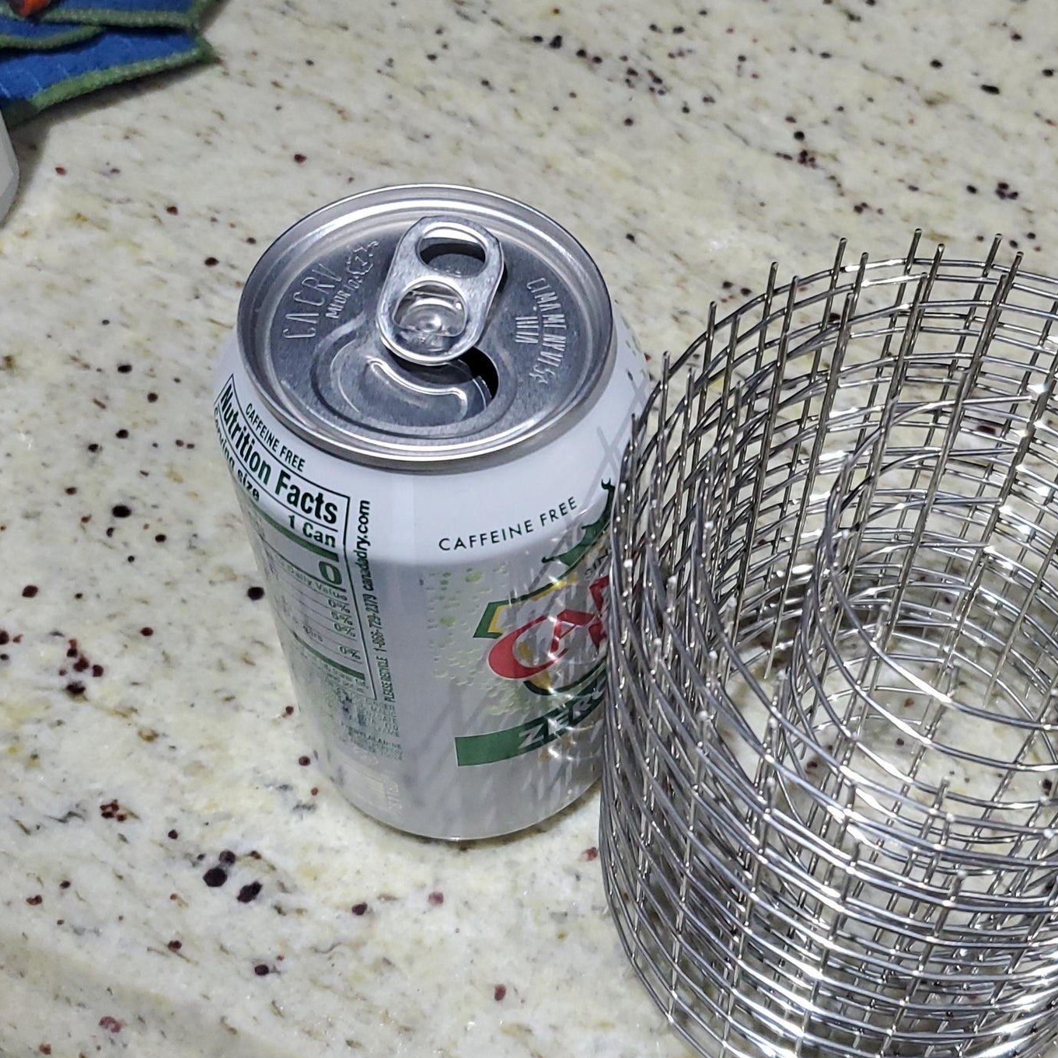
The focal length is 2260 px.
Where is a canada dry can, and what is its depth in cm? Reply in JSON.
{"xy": [434, 495], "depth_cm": 32.5}
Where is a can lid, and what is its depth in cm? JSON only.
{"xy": [425, 324], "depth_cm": 34.2}
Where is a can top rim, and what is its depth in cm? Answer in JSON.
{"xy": [393, 220], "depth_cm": 34.9}
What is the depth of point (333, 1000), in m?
0.392
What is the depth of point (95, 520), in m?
0.435
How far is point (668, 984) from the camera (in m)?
0.388
